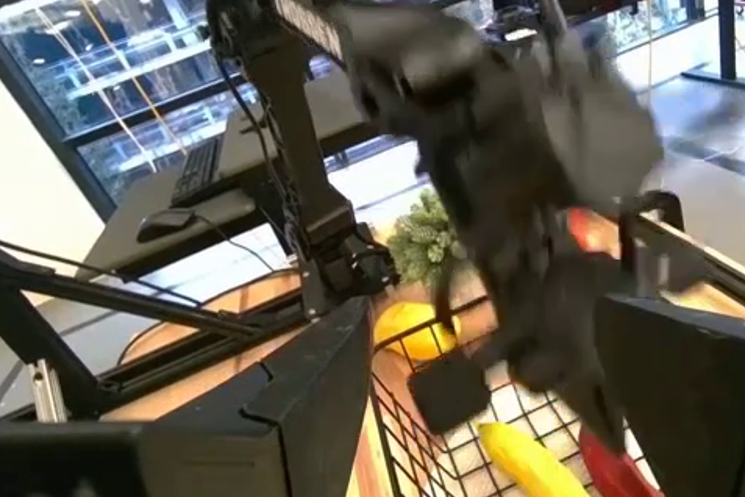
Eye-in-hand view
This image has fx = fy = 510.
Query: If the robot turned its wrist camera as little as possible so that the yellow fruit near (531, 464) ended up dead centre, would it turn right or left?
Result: right
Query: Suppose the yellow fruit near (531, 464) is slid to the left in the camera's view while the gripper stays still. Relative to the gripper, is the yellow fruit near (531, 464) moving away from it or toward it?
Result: toward it
